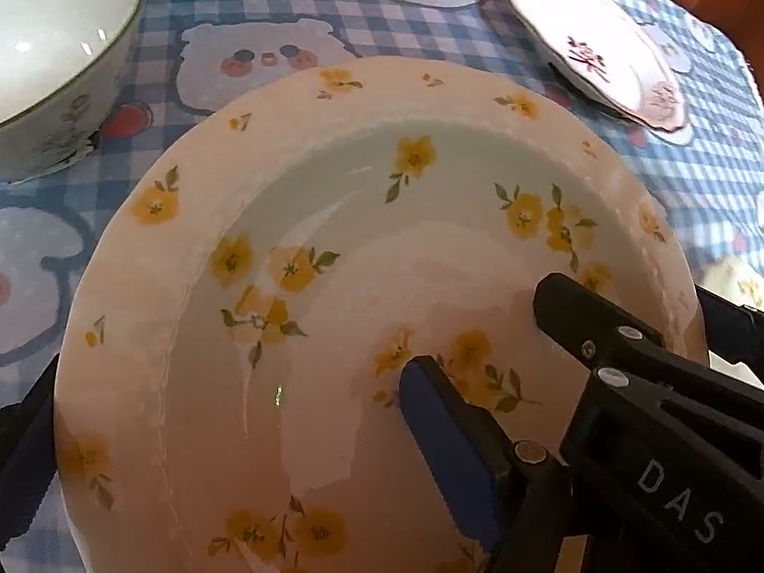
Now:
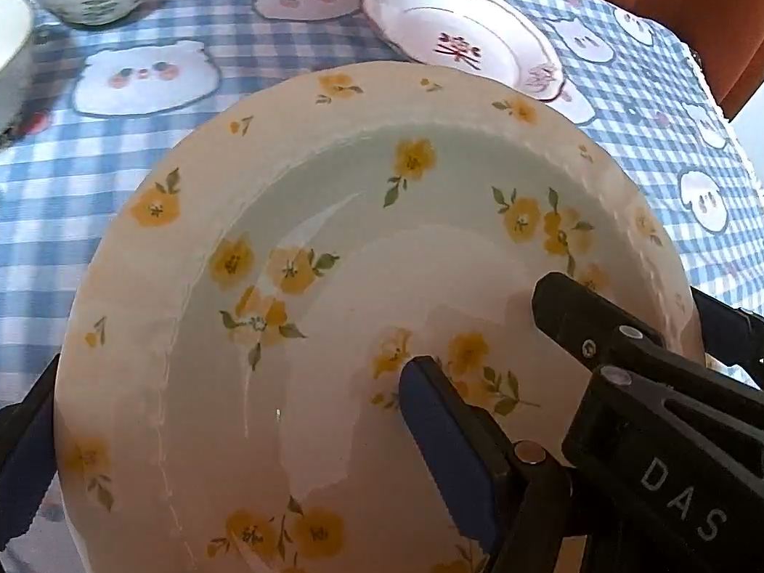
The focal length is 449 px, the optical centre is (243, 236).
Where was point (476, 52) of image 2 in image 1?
[600, 61]
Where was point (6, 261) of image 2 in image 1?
hidden
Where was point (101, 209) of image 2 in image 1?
hidden
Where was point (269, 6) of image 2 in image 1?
out of view
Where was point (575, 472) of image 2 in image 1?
on the gripper
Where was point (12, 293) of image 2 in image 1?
hidden
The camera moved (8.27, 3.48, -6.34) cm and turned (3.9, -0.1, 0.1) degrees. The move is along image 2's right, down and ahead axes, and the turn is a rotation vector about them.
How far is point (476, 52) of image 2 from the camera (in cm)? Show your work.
Same point in image 1: (600, 61)
Lens distortion: too large to triangulate
Depth by eye ≈ 31.6 cm
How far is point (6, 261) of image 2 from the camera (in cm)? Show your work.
Same point in image 1: hidden, so can't triangulate
Depth by eye ≈ 22.3 cm
